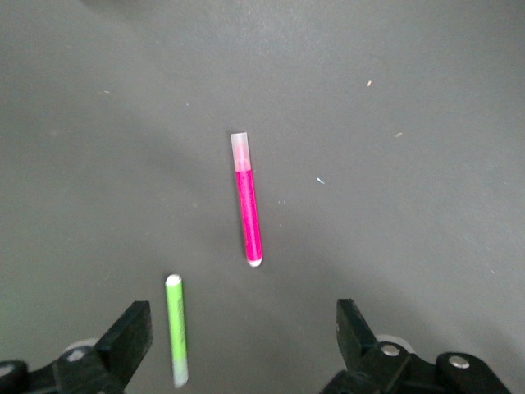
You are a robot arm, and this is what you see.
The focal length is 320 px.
**How distant is the whole pink marker from the gripper fingertips? No need to be exact.**
157 mm from the fingertips.

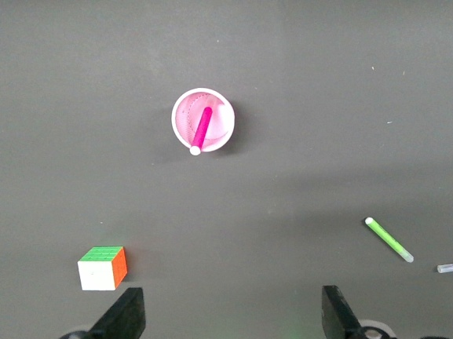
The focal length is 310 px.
**How distant is the marker from the gripper fingertips? No need to be exact.**
332 mm from the fingertips.

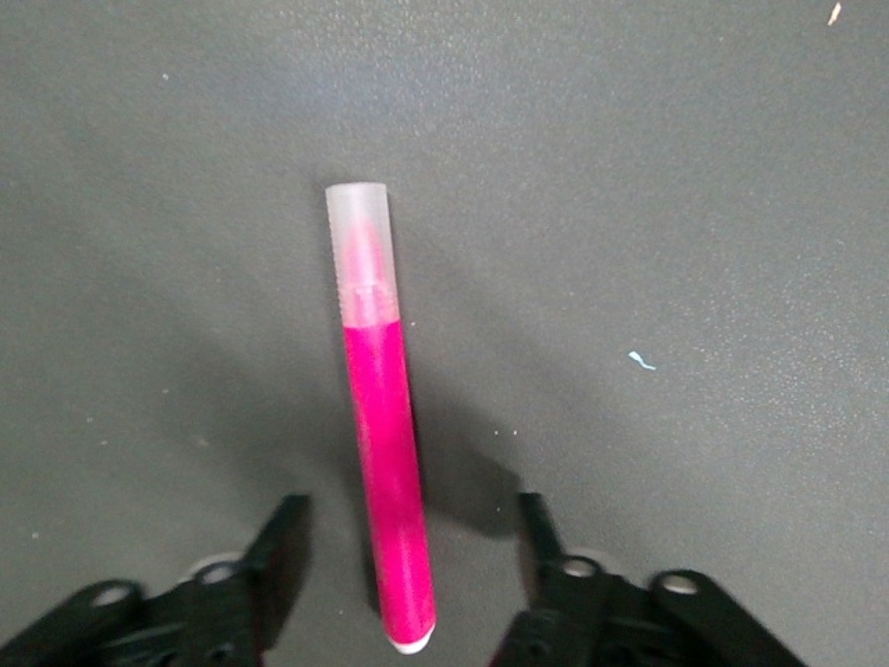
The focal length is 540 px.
**How distant is the pink marker from the gripper fingertips? No need to be exact.**
44 mm from the fingertips.

